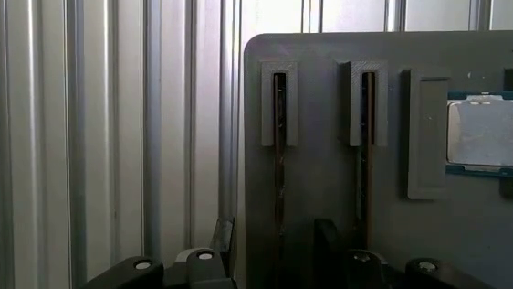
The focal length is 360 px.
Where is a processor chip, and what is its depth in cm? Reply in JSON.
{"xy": [491, 124], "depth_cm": 15.5}
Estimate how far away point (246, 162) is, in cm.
17.3
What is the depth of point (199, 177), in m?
0.179
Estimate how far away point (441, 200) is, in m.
0.167
